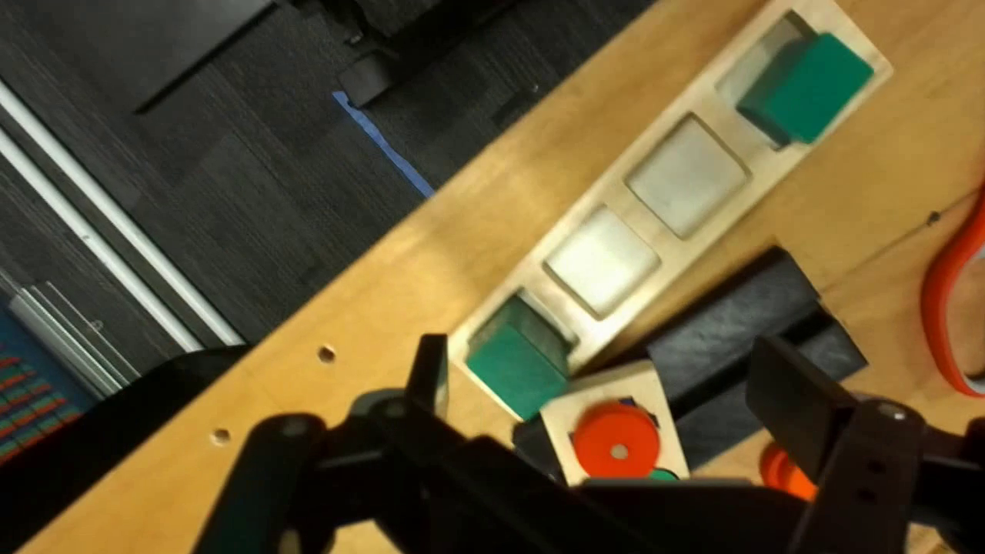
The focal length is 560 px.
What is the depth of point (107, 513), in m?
0.333
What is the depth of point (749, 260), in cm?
25.7
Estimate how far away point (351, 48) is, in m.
1.116
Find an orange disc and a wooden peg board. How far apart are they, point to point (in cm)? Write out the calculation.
Orange disc: pixel (617, 435), depth ≈ 24.1 cm
Wooden peg board: pixel (702, 108), depth ≈ 23.1 cm
Difference across the image ≈ 14.1 cm
Depth difference = 24.1 - 23.1 = 1.0 cm
Distance = √(difference across the image² + depth difference²) = √(14.1² + 1.0²) = 14.1 cm
